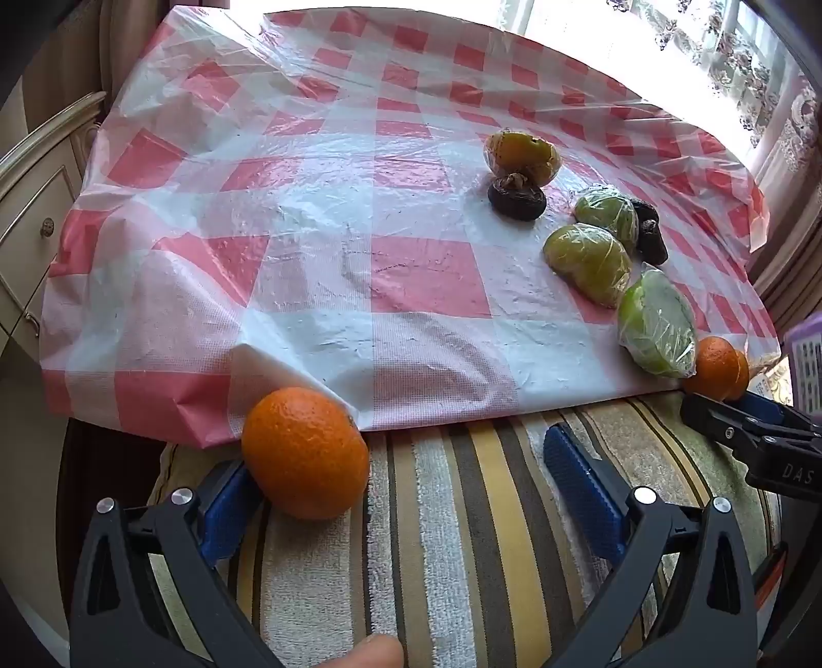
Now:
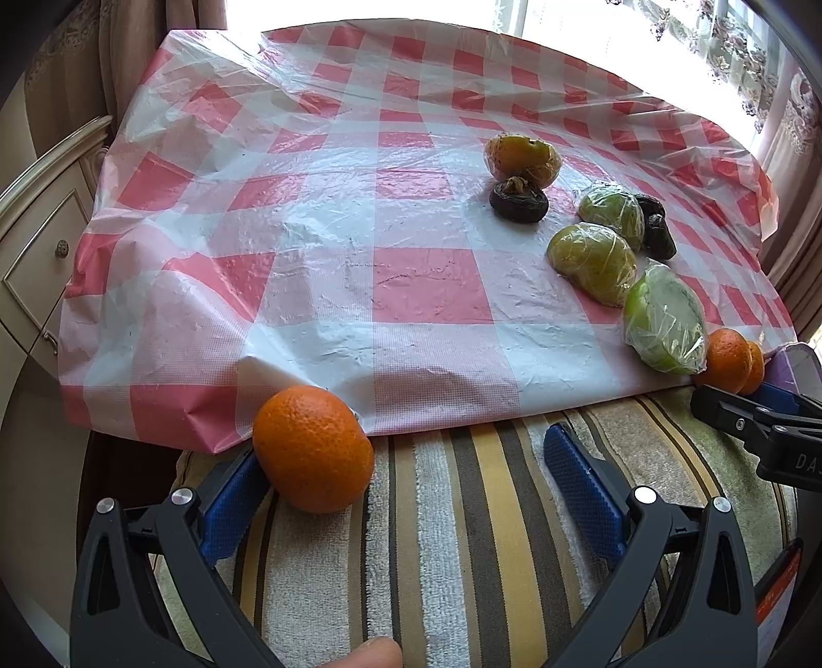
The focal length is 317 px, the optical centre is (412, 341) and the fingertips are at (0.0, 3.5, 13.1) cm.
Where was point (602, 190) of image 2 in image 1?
[599, 193]
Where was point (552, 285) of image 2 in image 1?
[548, 283]
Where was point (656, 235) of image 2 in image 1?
[650, 240]
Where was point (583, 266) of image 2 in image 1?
[580, 266]
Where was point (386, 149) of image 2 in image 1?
[384, 137]
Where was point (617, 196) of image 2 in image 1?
[614, 199]
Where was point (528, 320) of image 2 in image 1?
[525, 317]
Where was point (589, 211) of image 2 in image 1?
[585, 213]
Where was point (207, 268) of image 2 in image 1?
[199, 250]
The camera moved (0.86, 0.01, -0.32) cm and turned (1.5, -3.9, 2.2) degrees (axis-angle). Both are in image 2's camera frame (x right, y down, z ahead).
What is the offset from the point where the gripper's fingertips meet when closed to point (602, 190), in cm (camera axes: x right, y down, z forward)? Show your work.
In image 1: (599, 193)
Lens distortion: too large to triangulate
Estimated depth: about 19.7 cm
Right of the camera: about 15.0 cm
Down from the camera: about -11.9 cm
Offset = (right, down, depth) - fingertips = (15.0, -11.9, 19.7) - (0.0, 3.5, 13.1) = (15.0, -15.4, 6.6) cm
Would the fingertips close on that exact spot? no
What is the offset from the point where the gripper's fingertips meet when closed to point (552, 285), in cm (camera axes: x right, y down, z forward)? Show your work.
In image 1: (548, 283)
Lens distortion: small
With the camera's turn undone = (548, 283) rotated by (-1.5, 3.9, -2.2) degrees = (571, 284)
Parallax in x = 571 - 552 = 19 px
Pixels from centre = 571 - 412 = 159 px
Depth = (focal length * move right - pixels from centre * move ahead) / parallax = (317 * 0.86 - 159 * (-0.32)) / 19 = (272.62 - (-50.88)) / 19 = 323.5 / 19 = 17.0 cm
Right of the camera: about 8.1 cm
Down from the camera: about -3.2 cm
Offset = (right, down, depth) - fingertips = (8.1, -3.2, 17.0) - (0.0, 3.5, 13.1) = (8.1, -6.7, 3.9) cm
Would the fingertips close on that exact spot? no
